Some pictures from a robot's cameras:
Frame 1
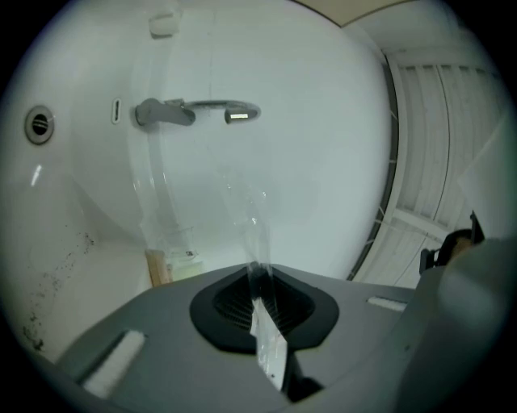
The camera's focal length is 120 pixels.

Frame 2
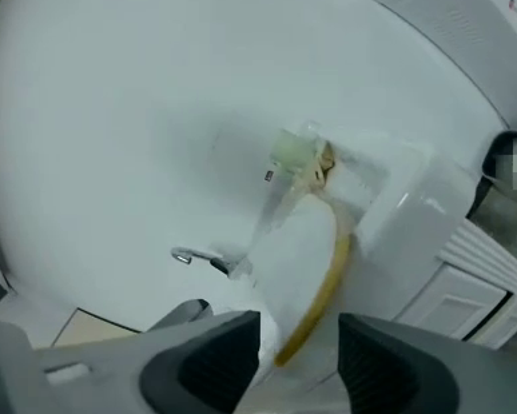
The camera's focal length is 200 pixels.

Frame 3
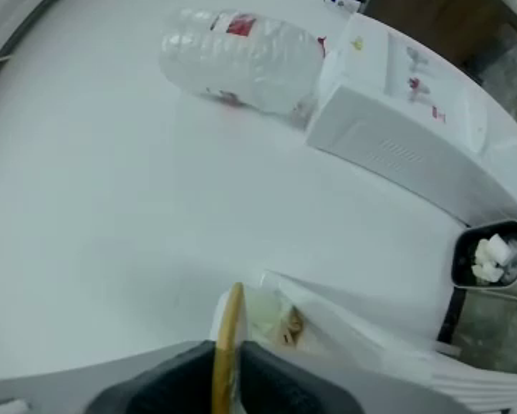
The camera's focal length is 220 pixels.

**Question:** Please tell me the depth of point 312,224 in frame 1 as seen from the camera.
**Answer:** 58.1 centimetres.

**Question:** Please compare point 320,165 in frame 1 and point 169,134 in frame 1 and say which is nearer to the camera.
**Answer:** Point 169,134 in frame 1.

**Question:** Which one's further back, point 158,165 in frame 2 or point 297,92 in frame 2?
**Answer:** Point 158,165 in frame 2.

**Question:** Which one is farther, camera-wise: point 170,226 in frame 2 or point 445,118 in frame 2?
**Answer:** Point 170,226 in frame 2.

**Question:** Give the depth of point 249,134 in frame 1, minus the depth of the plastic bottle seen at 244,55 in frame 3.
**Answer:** -13.6 centimetres.

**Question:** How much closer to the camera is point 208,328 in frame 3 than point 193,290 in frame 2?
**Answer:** 31.4 centimetres.

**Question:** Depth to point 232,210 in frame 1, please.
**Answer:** 38.1 centimetres.

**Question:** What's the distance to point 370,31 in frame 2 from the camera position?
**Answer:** 37.3 centimetres.

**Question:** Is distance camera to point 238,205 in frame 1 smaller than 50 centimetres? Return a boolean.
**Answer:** True

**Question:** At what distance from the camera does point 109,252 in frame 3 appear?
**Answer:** 53.9 centimetres.

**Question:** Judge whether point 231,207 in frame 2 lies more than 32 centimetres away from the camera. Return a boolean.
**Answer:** True

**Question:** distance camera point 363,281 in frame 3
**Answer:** 57.7 centimetres.

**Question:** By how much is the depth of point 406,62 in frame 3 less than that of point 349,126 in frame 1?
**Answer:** 9.3 centimetres.

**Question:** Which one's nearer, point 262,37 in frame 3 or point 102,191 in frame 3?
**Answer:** Point 262,37 in frame 3.

